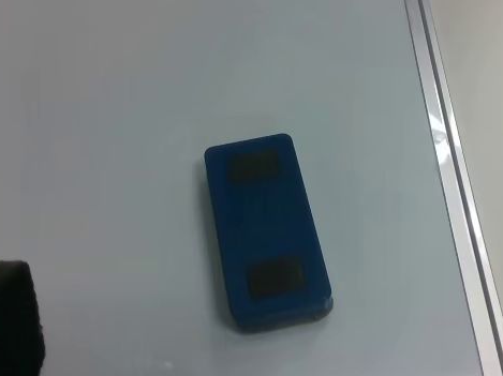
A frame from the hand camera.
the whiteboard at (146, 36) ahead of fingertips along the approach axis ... 14.7 in
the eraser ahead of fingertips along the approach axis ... 8.6 in
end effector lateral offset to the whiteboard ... left: 3.9 in
